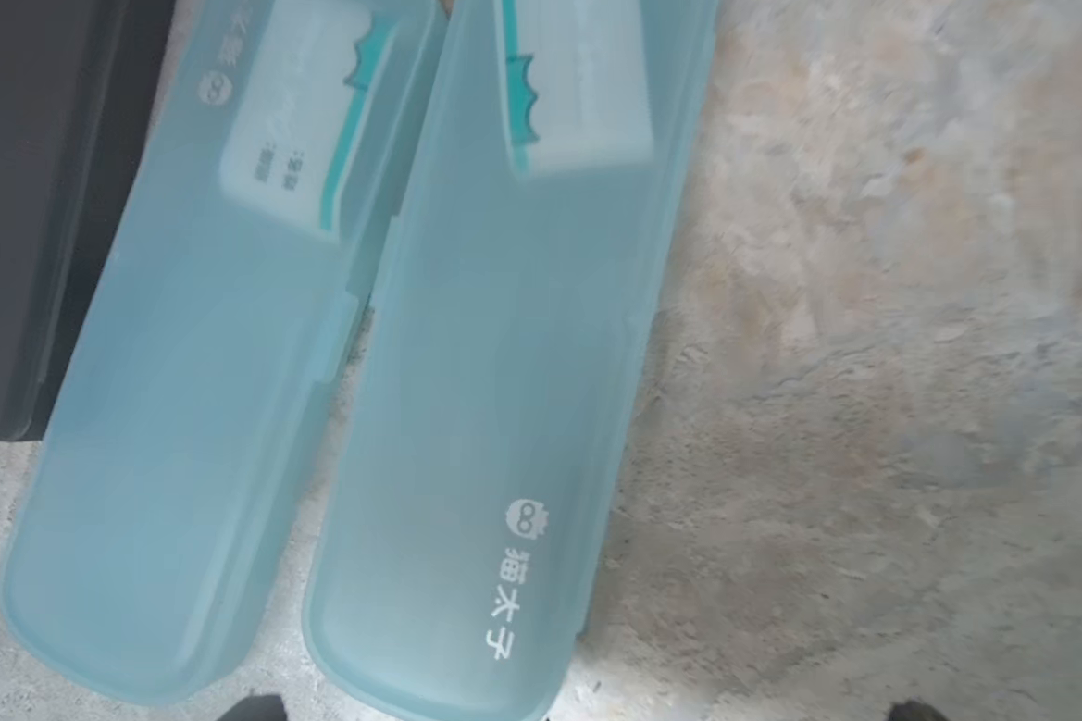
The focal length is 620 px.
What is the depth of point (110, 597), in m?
0.181
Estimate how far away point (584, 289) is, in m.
0.177
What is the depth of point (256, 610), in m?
0.190
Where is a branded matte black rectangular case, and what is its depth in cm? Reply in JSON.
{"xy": [6, 144], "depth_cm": 19.7}
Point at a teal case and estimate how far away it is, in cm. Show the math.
Pixel: (192, 411)
Edges: (102, 270), (346, 351)
Apparent span = √((346 − 102)² + (351 − 270)²) = 257 px
Real span ≈ 8.3 cm
Distance = focal length × real span / apparent span = 620 × 8.3 / 257 = 20.0 cm
